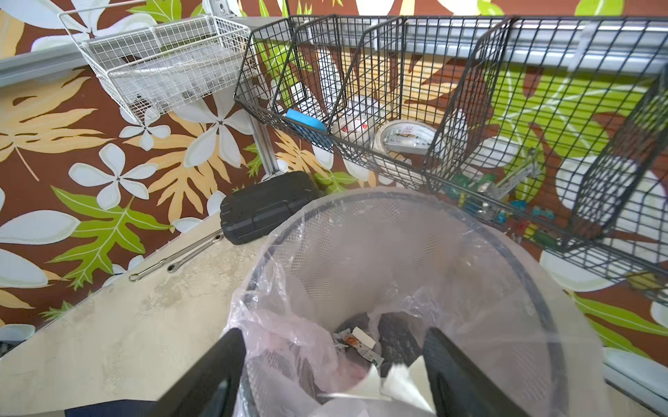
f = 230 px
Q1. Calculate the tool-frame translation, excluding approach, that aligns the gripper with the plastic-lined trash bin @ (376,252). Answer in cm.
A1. 5.7 cm to the right, 10.0 cm down

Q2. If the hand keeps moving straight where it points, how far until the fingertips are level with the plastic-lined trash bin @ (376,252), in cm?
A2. About 19.1 cm

